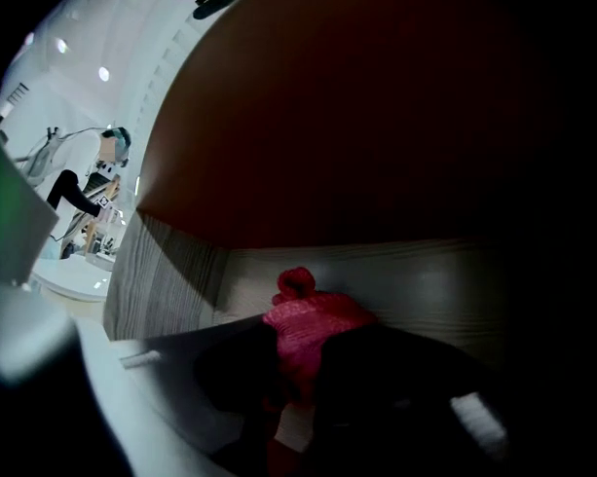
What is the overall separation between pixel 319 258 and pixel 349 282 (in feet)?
0.111

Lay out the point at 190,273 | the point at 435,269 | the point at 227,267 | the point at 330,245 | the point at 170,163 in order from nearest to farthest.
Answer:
1. the point at 170,163
2. the point at 435,269
3. the point at 330,245
4. the point at 190,273
5. the point at 227,267

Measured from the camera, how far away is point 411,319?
7.5 centimetres

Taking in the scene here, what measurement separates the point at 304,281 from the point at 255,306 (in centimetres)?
8.1

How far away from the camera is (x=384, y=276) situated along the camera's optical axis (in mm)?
96

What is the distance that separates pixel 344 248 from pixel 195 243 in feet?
0.578

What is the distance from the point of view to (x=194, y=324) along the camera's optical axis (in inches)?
5.91

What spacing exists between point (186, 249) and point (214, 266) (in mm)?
45

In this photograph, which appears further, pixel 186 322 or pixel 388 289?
pixel 186 322

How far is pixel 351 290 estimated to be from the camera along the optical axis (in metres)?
0.105

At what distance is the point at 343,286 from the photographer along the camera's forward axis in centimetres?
11.0

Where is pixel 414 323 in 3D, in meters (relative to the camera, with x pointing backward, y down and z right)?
(-0.073, 0.056, 0.076)

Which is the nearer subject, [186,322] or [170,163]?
[170,163]

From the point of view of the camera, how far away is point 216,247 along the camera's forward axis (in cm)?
19.0

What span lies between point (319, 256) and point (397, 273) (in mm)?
65

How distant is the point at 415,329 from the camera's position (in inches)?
2.82

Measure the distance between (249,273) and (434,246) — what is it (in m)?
0.182

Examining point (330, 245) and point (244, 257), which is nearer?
point (330, 245)

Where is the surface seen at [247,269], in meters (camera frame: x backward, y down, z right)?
(-0.174, 0.038, -0.062)

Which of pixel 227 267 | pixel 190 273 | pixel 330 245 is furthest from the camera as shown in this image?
pixel 227 267

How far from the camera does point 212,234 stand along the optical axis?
0.489ft

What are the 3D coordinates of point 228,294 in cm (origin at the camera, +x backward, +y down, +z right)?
(-17.5, 7.3, -9.2)

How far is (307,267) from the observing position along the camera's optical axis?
134 millimetres
